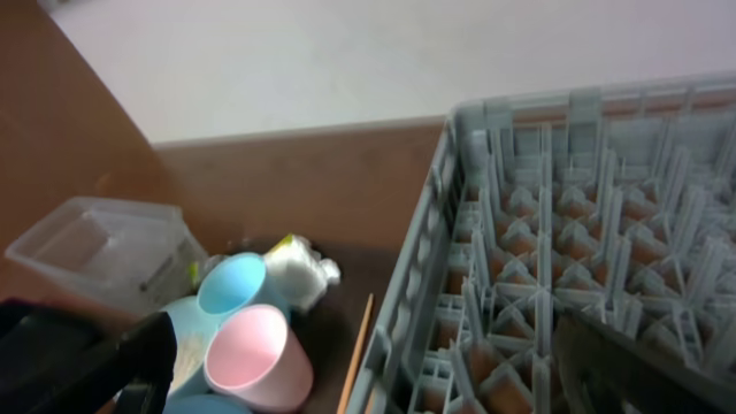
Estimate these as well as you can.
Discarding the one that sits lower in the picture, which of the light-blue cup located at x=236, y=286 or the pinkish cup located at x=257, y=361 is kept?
The light-blue cup.
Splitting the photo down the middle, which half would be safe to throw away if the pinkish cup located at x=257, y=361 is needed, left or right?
Right.
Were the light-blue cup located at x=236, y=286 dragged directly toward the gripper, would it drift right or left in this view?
Right.
